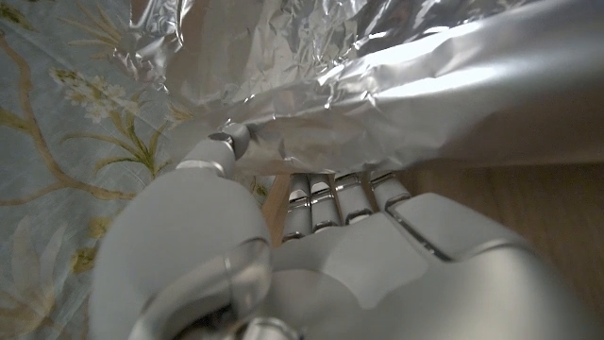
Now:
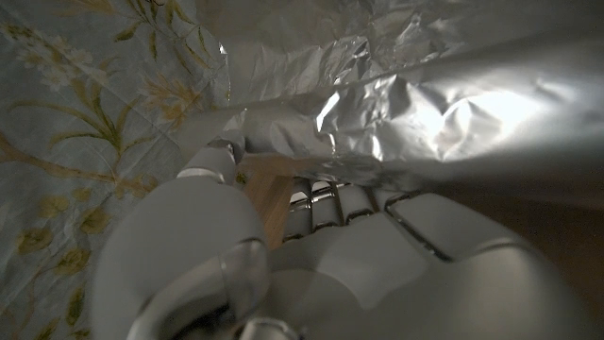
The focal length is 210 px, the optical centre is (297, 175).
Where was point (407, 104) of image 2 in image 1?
[450, 57]
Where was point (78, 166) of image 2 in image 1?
[120, 188]
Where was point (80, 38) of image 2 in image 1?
[114, 76]
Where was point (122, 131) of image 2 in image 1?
[154, 154]
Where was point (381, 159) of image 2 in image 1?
moved
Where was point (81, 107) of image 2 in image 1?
[119, 135]
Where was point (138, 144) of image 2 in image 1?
[169, 165]
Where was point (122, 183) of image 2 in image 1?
hidden
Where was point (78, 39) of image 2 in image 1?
[113, 77]
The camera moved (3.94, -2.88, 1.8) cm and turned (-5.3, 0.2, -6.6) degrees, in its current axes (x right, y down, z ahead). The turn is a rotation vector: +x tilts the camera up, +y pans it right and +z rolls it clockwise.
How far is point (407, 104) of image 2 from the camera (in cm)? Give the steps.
In image 1: (450, 57)
Lens distortion: small, but non-square pixels can throw off triangulation
Depth ≈ 8.2 cm
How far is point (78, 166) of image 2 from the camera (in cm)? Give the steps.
In image 1: (120, 188)
Lens distortion: small
With the camera's turn undone = (120, 188) rotated by (5.3, -0.2, 6.6) degrees = (119, 148)
Parallax in x = 119 - 78 = 41 px
Pixels from centre = 119 - 297 = -178 px
Depth = (focal length * move right - pixels from centre * move ahead) / parallax = (210 * 3.94 - (-178) * 1.8) / 41 = (827.4 - (-320.4)) / 41 = 1147.8 / 41 = 28.0 cm
